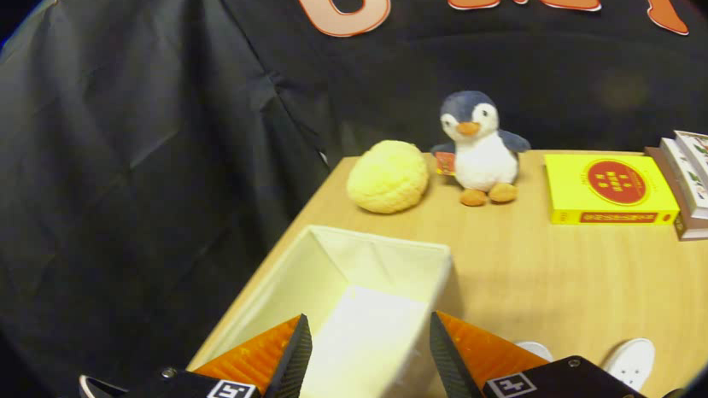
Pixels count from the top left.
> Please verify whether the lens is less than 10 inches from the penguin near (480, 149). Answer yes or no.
no
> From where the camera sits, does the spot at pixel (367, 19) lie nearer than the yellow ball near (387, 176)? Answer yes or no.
no
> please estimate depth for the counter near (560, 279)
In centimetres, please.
It's about 29.6 centimetres away.
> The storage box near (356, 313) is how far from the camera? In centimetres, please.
It's roughly 38.4 centimetres from the lens.
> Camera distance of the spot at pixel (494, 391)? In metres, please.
It's 0.058 metres away.
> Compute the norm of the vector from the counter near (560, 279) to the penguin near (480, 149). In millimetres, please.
Estimated: 279 millimetres.
